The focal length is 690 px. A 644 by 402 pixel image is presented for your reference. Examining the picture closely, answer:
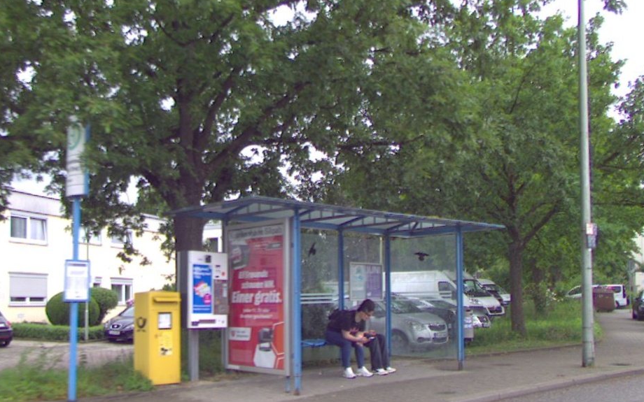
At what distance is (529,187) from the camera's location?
66.4 ft

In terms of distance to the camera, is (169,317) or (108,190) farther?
(108,190)

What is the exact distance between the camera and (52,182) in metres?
16.1

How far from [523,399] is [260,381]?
3394mm

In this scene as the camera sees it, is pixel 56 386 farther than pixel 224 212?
No

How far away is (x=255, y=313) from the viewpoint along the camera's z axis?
949 centimetres

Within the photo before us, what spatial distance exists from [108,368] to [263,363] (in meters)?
2.17

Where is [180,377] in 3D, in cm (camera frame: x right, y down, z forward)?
(-190, 228, 902)

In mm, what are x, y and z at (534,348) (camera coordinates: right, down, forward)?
(4363, 3010, 15339)

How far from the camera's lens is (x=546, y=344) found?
15.9 m

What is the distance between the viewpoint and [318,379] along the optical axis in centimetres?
1004

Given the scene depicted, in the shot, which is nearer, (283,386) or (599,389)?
(283,386)

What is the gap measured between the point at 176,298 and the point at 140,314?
21.1 inches

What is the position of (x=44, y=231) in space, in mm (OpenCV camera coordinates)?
(-12549, 1244, 29979)

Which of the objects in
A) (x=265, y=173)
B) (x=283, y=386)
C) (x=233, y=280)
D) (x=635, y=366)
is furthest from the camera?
(x=265, y=173)

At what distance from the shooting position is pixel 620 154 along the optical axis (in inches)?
745

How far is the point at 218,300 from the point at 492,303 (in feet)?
69.0

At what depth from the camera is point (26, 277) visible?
28.5 meters

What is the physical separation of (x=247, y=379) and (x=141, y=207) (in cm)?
953

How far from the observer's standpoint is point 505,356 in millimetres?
13682

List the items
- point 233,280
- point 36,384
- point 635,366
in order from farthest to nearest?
1. point 635,366
2. point 233,280
3. point 36,384

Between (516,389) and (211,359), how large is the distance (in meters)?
4.30

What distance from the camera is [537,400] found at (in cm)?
896
